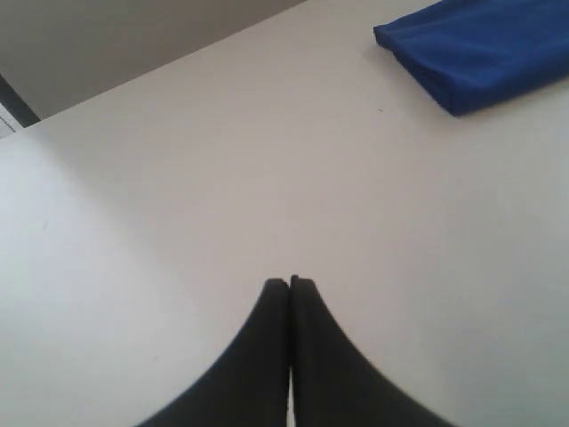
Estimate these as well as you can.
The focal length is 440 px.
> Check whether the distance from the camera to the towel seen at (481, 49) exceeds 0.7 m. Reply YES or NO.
NO.
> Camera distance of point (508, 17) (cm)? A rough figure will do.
Approximately 42 cm.
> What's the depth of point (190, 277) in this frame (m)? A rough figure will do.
Approximately 0.33 m.
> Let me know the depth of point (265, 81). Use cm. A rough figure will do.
Approximately 53 cm.
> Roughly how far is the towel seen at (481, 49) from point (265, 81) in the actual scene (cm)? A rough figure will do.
Approximately 24 cm.
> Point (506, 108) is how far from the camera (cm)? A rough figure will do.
Approximately 35 cm.
